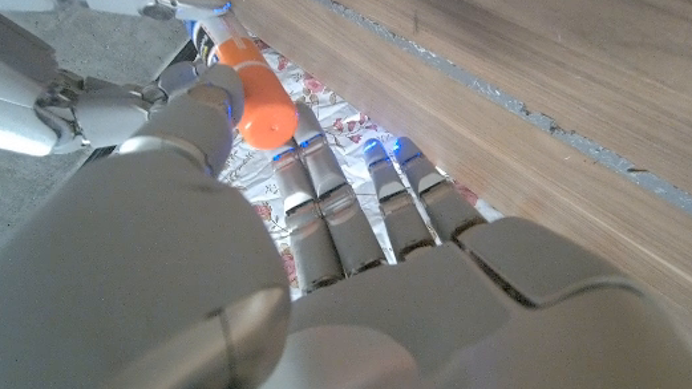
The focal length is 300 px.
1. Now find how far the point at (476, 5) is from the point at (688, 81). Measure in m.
0.116 meters.
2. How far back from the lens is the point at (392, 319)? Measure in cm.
6.0 centimeters.
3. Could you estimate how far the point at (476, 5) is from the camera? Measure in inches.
7.4 inches.
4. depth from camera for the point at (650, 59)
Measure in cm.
13.8 centimeters.
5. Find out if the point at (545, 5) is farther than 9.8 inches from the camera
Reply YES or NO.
NO.
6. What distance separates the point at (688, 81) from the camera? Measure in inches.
5.2 inches.
